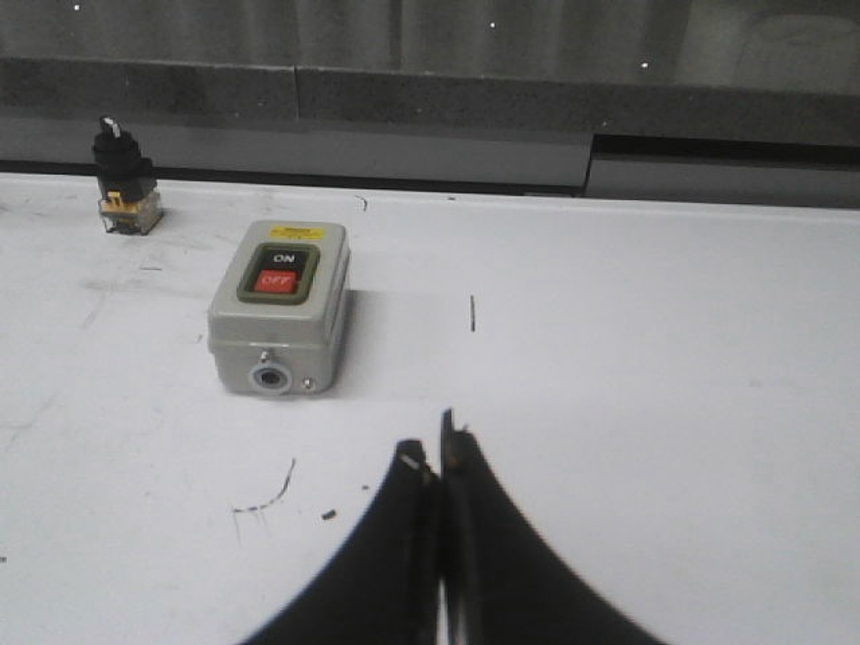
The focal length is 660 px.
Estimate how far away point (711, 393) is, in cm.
33.8
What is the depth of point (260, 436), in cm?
30.7
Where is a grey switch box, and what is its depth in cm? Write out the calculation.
Position in the image: (278, 303)
Endpoints: (211, 304), (344, 311)
Size in pixels = √((344 − 211)² + (311 − 304)²) = 133 px
Real size ≈ 6.8 cm
Depth = focal length × real size / size in pixels = 660 × 6.8 / 133 = 33.7 cm
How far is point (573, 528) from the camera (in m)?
0.271
